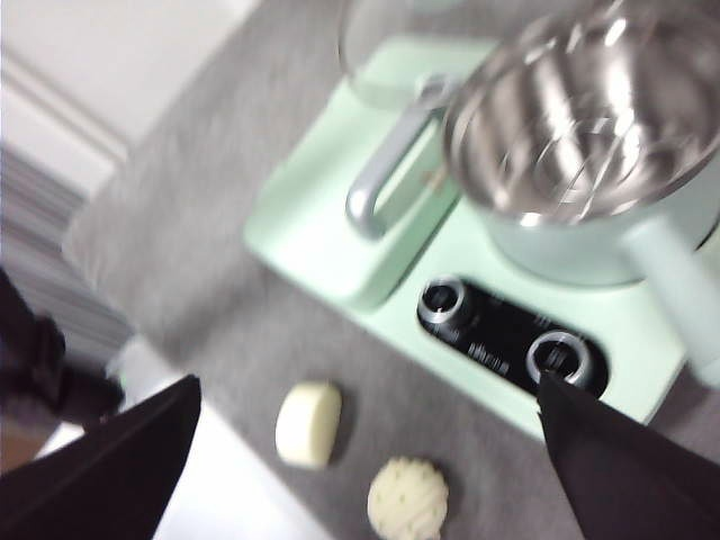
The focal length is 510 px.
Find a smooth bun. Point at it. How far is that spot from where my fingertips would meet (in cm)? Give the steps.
Where the fingertips would meet: at (373, 390), depth ≈ 12.3 cm
Smooth bun: at (309, 423), depth ≈ 38.9 cm
Ahead = object depth - fingertip depth = 38.9 - 12.3 = 26.6 cm
Right of the fingertips ≈ -4.6 cm
Down from the fingertips ≈ 8.9 cm
Distance = √(ahead² + right² + down²) = √(26.6² + (-4.6)² + 8.9²) = 28.4 cm
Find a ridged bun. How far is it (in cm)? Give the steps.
Location: (407, 497)
Opposite edges: (368, 498), (448, 498)
Size in the image = 448 - 368 = 80 px
True size ≈ 5.6 cm
Distance = focal length · true size / size in the image = 510 · 5.6 / 80 = 35.7 cm
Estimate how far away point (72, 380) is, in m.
0.51
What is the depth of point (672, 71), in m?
0.27
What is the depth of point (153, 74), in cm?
145.2
